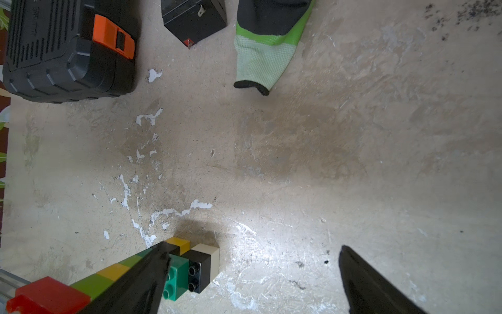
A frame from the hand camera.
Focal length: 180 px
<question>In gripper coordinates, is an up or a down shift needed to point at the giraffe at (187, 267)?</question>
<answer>down</answer>
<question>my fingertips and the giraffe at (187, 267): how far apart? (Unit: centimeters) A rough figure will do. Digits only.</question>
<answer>14</answer>
